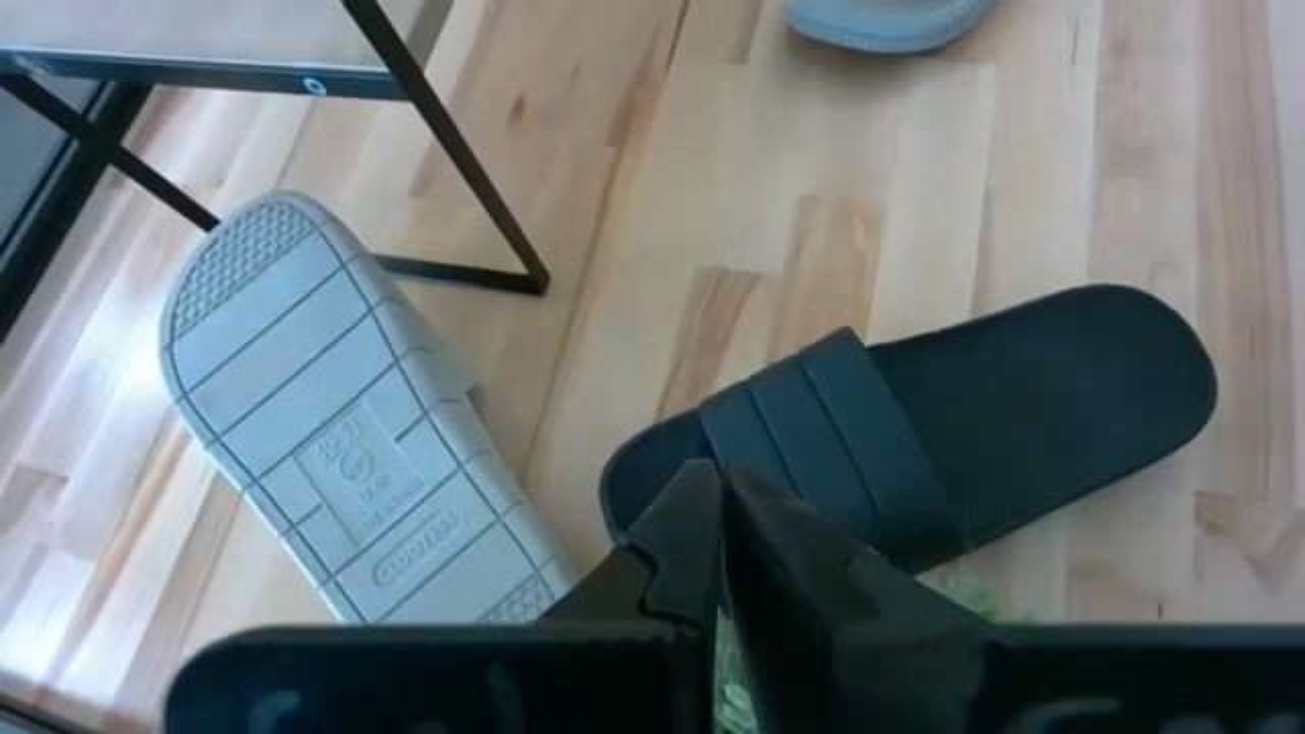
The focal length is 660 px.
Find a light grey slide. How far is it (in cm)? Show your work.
Location: (319, 386)
Endpoints: (261, 513), (453, 361)
Apparent span = sqrt((453 - 261)**2 + (513 - 361)**2) = 245 px
True span ~ 9.6 cm
Depth = focal length * true span / apparent span = 660 * 9.6 / 245 = 25.9 cm
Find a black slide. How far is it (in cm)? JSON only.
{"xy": [945, 431], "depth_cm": 25.6}
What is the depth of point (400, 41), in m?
0.21
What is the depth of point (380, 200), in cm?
37.9
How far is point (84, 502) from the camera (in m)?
0.35
